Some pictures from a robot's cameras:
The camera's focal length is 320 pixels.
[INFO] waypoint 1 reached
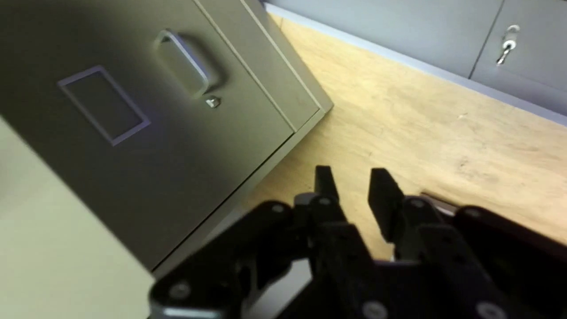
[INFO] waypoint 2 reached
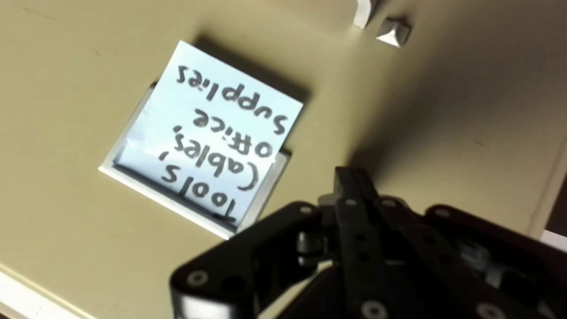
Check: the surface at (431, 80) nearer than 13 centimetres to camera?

no

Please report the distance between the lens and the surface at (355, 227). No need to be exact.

Roughly 10 centimetres.

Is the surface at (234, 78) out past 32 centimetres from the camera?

no

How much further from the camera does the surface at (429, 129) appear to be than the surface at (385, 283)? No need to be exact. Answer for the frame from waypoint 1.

Roughly 47 centimetres farther from the camera.

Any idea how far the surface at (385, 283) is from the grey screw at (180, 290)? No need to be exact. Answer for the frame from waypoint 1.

It's about 5 centimetres.

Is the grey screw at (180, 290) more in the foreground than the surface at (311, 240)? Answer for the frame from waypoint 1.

yes

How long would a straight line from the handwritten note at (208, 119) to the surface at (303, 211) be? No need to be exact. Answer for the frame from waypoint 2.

Looks like 11 centimetres.

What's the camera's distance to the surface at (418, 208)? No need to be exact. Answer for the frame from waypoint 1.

The depth is 12 centimetres.

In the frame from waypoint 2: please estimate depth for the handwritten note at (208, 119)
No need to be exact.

The camera is 20 centimetres from the handwritten note at (208, 119).

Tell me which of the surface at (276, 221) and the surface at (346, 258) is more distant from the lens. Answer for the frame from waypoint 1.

The surface at (276, 221).

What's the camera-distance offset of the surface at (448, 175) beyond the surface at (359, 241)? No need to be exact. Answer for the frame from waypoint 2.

Something like 10 centimetres.

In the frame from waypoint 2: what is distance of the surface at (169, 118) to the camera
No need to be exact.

Somewhere near 21 centimetres.

